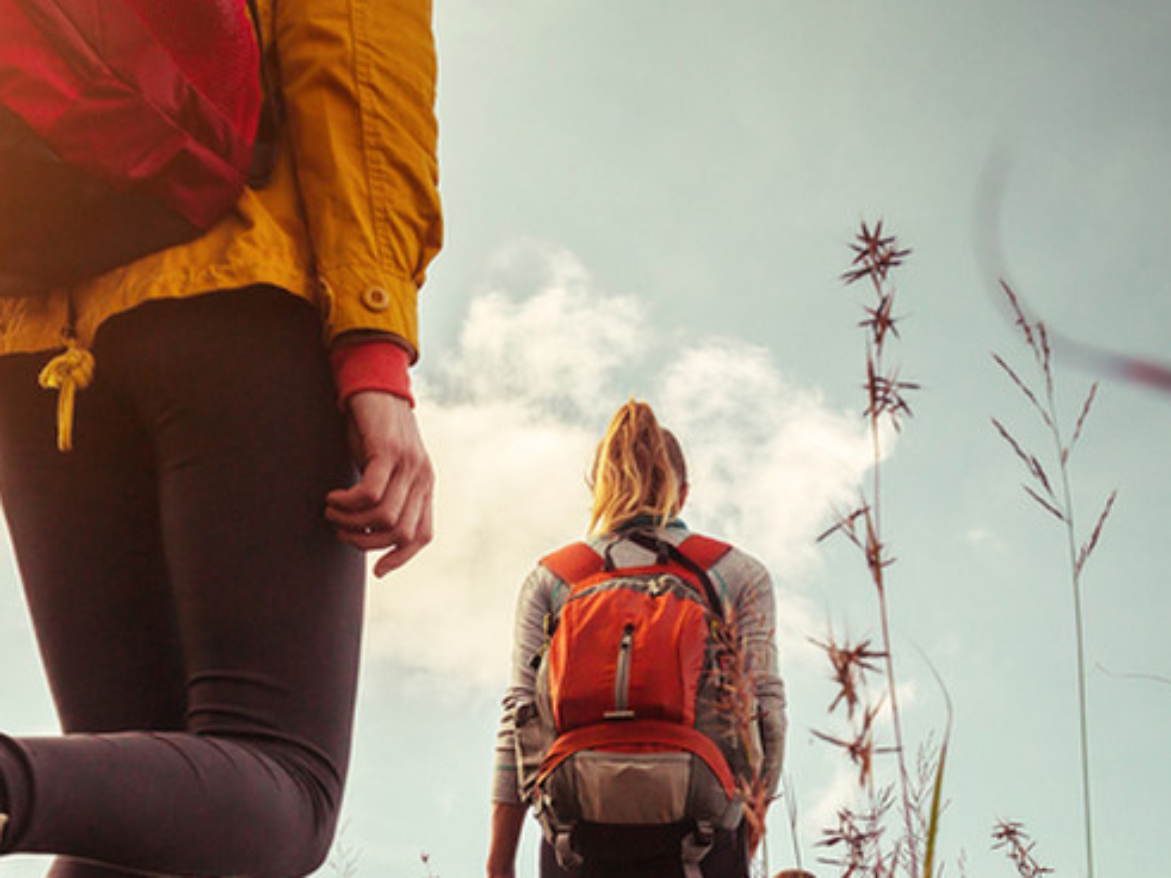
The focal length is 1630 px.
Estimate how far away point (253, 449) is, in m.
1.429
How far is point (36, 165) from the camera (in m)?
1.405
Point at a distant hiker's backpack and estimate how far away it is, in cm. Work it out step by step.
Position in the image: (635, 707)
Edges: (630, 855), (640, 533)
Size in the image = √((640 - 630)² + (855 - 533)²) = 322 px
True size ≈ 49.4 cm
Distance from the camera = focal length · true size / size in the image = 1630 · 49.4 / 322 = 250.1 cm
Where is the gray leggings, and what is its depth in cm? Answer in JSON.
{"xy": [165, 678], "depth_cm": 155.0}
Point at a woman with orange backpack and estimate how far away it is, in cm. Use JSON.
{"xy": [637, 841], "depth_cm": 247.4}
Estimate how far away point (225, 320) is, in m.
1.452
